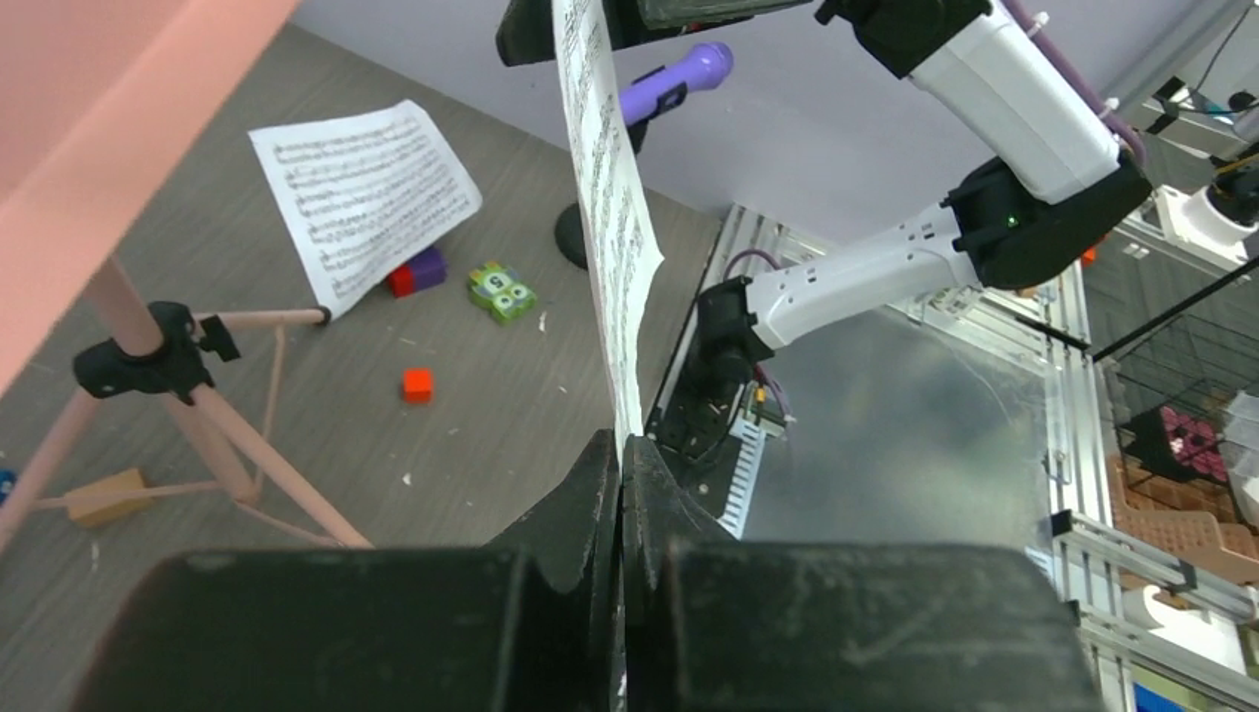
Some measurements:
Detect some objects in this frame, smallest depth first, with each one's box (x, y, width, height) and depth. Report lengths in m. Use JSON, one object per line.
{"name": "pink music stand", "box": [0, 0, 370, 552], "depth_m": 0.170}
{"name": "wooden block", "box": [65, 469, 89, 59], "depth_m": 0.503}
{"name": "orange cube", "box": [402, 368, 30, 35], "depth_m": 0.634}
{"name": "purple microphone", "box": [619, 43, 114, 83], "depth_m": 0.677}
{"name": "red and purple block", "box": [386, 248, 61, 50], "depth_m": 0.699}
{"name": "green owl toy", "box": [468, 261, 68, 62], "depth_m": 0.727}

